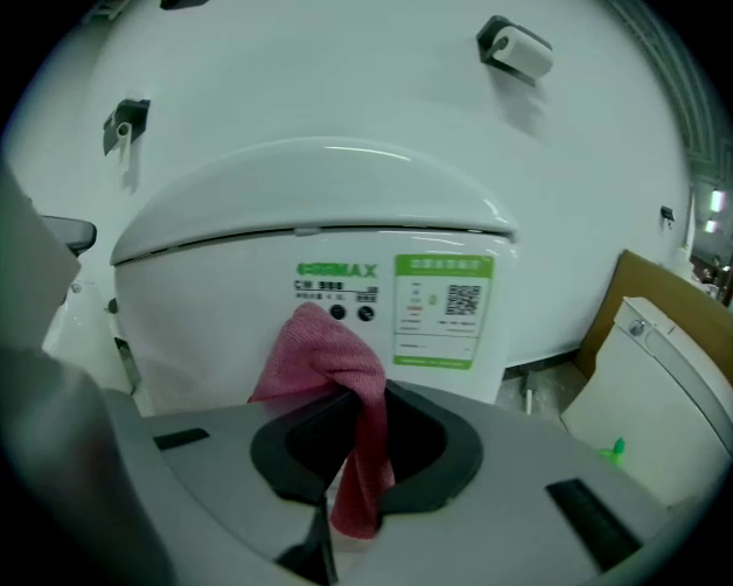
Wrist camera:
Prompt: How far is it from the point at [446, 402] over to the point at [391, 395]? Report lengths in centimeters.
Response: 2.9 centimeters

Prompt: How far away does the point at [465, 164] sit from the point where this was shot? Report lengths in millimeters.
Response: 291 millimeters

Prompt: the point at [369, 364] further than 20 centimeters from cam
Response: no

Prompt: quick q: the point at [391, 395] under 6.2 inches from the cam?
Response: yes

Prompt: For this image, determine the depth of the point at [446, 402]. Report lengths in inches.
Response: 2.8 inches

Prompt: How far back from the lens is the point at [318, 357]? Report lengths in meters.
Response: 0.098 meters

